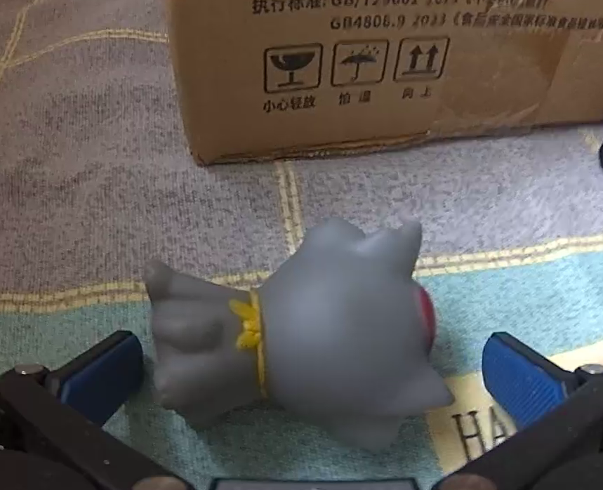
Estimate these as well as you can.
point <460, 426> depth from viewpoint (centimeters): 14
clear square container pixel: No clear square container in view.
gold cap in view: No.
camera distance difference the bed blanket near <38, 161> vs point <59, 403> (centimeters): 11
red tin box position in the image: Not found.
